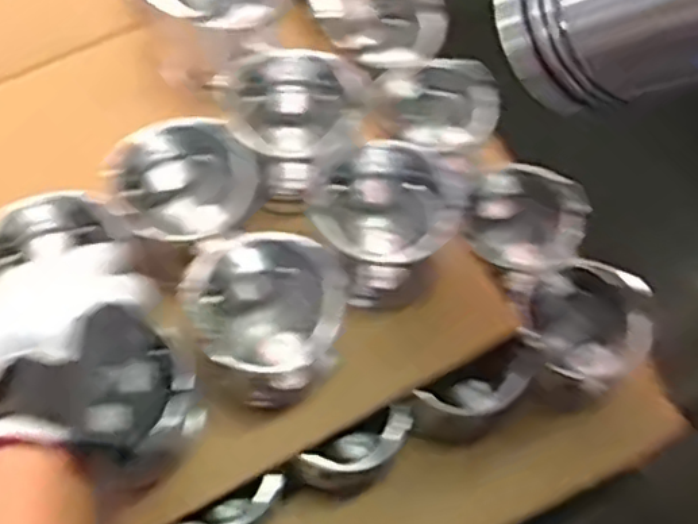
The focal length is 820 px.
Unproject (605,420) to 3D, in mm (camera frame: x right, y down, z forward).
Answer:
(197, 122, 647)

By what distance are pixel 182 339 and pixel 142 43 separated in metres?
0.28

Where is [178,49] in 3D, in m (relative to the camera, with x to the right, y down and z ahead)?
(-0.133, -0.166, 0.633)

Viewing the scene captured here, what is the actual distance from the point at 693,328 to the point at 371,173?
49.84 inches

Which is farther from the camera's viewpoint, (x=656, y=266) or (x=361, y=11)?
(x=656, y=266)

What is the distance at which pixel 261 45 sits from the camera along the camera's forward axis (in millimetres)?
615

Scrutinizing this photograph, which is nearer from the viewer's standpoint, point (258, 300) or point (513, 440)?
point (258, 300)

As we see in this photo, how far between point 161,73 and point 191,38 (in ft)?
0.12

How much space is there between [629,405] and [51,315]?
1.459ft

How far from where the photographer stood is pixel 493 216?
26.19 inches

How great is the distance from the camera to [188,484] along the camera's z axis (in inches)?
19.75

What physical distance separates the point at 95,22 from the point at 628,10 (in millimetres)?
450

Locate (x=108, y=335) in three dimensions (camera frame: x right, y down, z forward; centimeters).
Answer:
(-12.2, 3.7, 40.7)

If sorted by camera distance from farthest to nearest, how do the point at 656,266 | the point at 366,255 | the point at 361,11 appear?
the point at 656,266 > the point at 361,11 > the point at 366,255

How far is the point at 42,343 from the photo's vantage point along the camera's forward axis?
0.40m

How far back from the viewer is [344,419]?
54.3 centimetres

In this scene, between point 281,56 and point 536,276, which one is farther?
point 536,276

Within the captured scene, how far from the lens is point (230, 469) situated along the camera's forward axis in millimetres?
514

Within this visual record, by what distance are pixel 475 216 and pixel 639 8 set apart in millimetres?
352

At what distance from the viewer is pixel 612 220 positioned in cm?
164.1

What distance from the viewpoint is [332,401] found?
543mm

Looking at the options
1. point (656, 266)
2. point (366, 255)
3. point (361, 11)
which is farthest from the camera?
point (656, 266)

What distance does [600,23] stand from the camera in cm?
34.0
